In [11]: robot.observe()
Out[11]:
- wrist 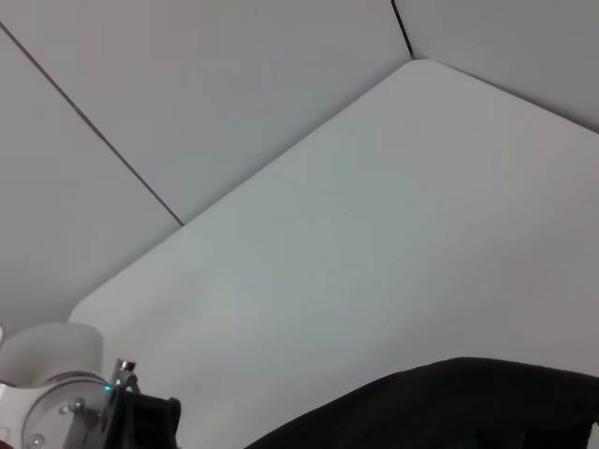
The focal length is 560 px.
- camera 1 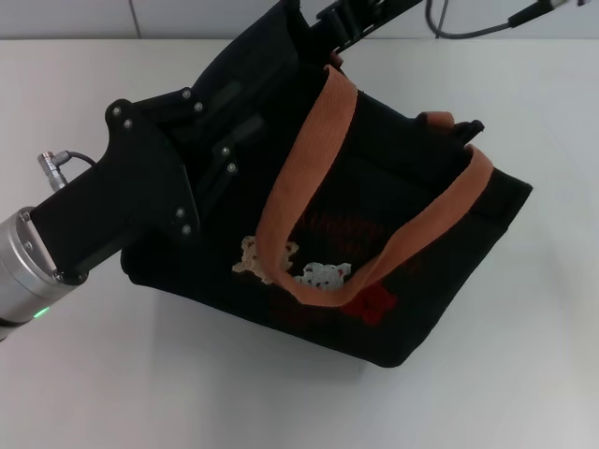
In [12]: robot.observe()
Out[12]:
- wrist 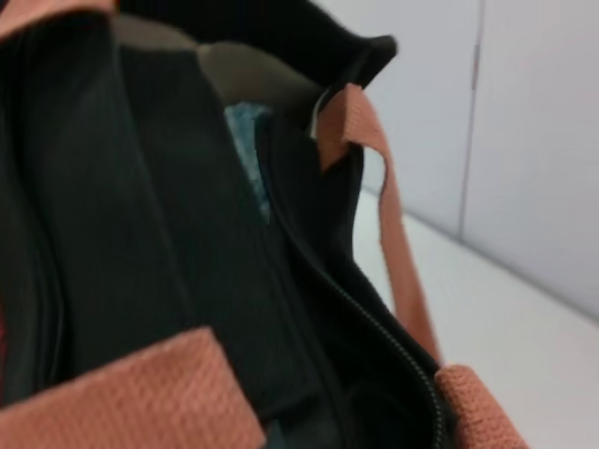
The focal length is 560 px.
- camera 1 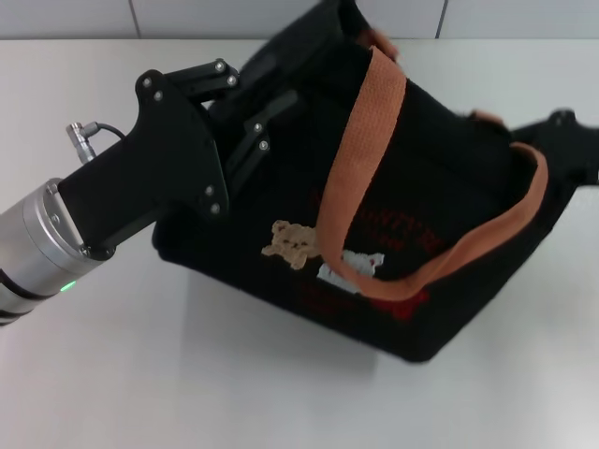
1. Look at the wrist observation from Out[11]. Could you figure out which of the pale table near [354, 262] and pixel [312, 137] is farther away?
pixel [312, 137]
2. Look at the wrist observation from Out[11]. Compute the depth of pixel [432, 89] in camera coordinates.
around 71.2 centimetres
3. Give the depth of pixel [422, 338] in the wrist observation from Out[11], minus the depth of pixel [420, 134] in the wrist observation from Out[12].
-19.3 centimetres
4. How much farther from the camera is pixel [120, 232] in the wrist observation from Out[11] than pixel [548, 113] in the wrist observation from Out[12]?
22.1 centimetres
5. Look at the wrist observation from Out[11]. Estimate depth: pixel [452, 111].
around 66.9 centimetres
